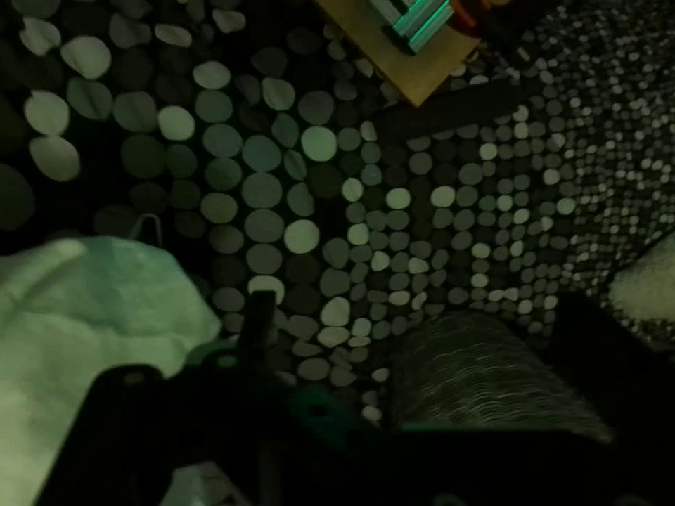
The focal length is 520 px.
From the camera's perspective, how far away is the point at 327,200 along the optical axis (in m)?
0.65

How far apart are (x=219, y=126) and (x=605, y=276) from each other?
0.59 m

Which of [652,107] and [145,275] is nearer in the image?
[145,275]

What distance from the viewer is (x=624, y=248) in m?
0.76

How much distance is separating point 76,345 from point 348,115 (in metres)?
0.44

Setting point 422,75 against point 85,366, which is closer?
point 85,366

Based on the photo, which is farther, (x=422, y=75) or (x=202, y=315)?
(x=422, y=75)

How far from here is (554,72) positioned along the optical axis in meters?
0.66

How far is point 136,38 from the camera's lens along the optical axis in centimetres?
59.2

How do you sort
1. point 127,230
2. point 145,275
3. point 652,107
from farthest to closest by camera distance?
point 652,107, point 127,230, point 145,275

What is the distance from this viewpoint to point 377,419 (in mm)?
830

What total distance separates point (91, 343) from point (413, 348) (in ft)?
1.72

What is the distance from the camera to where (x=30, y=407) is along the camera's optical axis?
264 mm

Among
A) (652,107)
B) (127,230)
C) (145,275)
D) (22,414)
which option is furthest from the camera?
(652,107)

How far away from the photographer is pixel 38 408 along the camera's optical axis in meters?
0.27

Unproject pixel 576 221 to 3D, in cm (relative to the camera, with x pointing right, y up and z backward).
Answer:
(33.1, 4.4, -73.0)

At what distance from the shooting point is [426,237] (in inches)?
27.55

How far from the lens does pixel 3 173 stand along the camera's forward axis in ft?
1.83

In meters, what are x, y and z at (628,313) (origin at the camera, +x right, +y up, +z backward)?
(0.429, -0.089, -0.779)

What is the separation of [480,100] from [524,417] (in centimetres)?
37.1

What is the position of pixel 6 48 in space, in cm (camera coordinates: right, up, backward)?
(-36.1, 22.3, -55.0)

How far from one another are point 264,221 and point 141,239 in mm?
149

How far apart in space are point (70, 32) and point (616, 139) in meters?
0.69
